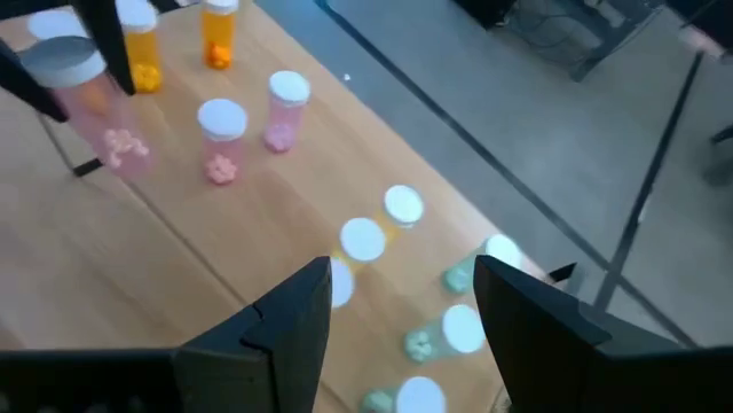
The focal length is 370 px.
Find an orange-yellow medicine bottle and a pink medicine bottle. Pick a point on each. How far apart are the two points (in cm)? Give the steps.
Orange-yellow medicine bottle: pixel (220, 63), depth ≈ 30.4 cm
Pink medicine bottle: pixel (289, 84), depth ≈ 24.5 cm
Difference across the image ≈ 7.9 cm
Depth difference = 30.4 − 24.5 = 5.9 cm
Total distance = √(difference across the image² + depth difference²) = √(7.9² + 5.9²) = 9.9 cm
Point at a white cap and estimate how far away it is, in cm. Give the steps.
Location: (222, 115)
Opposite edges: (198, 120), (246, 120)
Apparent size = 246 − 198 = 48 px
Actual size ≈ 2.6 cm
Distance from the camera = focal length × actual size ÷ apparent size = 370 × 2.6 ÷ 48 = 20.0 cm
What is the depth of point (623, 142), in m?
2.455
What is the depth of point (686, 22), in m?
3.475
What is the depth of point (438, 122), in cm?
189.7
